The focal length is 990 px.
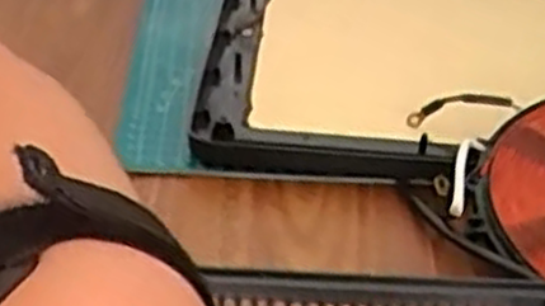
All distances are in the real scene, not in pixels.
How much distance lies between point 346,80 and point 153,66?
162 mm

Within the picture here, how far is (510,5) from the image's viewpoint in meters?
0.698

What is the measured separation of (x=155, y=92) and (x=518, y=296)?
289 millimetres

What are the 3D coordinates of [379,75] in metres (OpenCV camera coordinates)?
(0.076, -0.055, 0.705)

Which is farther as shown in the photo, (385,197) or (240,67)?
(240,67)

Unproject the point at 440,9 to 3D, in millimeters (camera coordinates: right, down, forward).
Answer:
(119, -102, 699)

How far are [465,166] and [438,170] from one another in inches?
0.91

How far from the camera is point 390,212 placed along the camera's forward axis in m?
0.483

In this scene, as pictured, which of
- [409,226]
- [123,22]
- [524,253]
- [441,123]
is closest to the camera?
[524,253]

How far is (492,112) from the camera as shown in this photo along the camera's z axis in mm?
518

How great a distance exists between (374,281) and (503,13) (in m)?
0.384

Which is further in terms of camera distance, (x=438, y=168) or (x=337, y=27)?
(x=337, y=27)

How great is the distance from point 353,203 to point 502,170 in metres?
0.075

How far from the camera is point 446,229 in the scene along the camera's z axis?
0.462 metres

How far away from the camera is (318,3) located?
71.2 cm

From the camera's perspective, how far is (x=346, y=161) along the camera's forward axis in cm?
50.0

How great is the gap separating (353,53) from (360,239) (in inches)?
10.56

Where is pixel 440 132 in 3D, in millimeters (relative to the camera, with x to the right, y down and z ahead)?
(91, -11, 534)

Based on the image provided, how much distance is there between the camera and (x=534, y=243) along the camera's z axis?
43.6cm

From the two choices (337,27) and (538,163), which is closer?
(538,163)

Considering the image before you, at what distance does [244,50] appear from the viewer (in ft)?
1.915

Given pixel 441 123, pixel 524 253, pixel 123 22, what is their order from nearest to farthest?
pixel 524 253 → pixel 441 123 → pixel 123 22

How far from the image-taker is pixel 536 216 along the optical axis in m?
0.448
